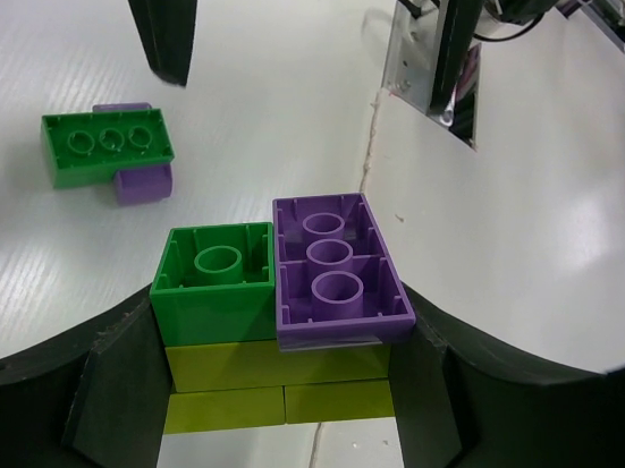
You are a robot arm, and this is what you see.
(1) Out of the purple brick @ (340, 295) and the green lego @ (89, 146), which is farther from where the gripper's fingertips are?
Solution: the green lego
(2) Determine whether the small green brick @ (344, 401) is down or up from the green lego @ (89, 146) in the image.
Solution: down
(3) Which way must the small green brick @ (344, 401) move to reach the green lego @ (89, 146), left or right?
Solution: left
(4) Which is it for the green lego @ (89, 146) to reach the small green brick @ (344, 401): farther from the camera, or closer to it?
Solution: closer
